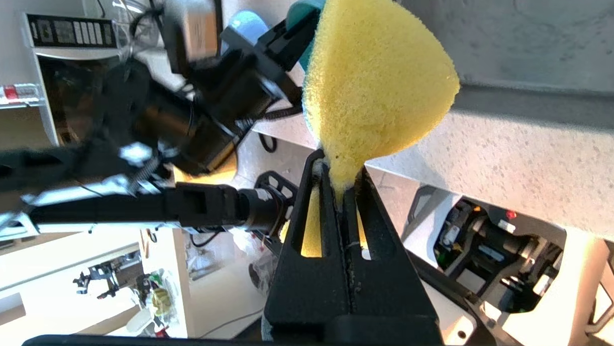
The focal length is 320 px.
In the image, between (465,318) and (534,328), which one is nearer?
(465,318)

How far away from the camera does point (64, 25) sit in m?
1.121

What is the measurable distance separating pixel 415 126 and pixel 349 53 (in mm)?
33

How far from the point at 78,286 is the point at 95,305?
1.134 feet

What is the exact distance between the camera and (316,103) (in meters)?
0.106

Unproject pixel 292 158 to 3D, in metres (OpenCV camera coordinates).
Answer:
(-0.099, -0.095, 2.085)

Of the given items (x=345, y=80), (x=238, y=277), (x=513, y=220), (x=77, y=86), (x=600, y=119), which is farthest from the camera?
(x=238, y=277)

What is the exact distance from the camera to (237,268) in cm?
243.1

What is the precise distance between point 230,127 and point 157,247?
1.522 m

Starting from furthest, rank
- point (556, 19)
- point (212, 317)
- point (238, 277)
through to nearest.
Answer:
point (238, 277), point (212, 317), point (556, 19)

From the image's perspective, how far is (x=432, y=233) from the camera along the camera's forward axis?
117.9cm

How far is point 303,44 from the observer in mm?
327

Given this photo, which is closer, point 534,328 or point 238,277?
point 534,328

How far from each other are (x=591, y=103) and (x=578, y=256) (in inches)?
24.47

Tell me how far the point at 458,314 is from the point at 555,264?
703mm

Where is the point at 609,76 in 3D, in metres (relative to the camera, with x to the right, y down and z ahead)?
(0.411, -0.131, 0.444)

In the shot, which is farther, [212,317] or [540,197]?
[212,317]

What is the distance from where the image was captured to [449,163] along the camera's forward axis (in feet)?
1.373

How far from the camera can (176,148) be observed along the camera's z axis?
0.320m

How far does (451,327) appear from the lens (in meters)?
0.470

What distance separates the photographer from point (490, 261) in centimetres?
102.0

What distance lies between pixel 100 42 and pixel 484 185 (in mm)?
1376

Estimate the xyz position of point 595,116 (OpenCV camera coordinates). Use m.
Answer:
(0.313, -0.061, 0.354)
